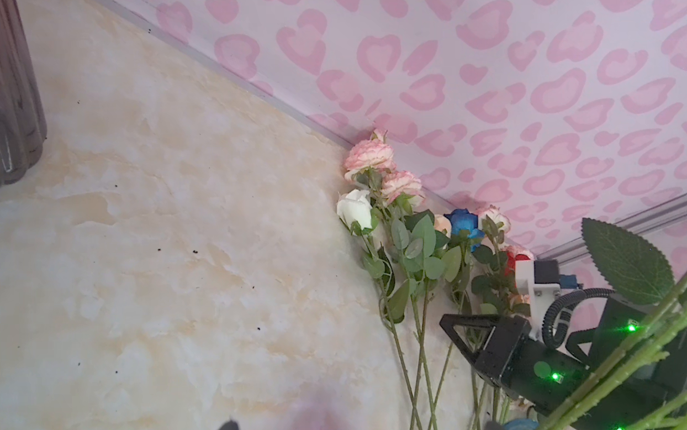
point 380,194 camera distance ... 53.9 cm
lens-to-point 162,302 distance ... 32.7 cm
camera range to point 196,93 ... 44.6 cm
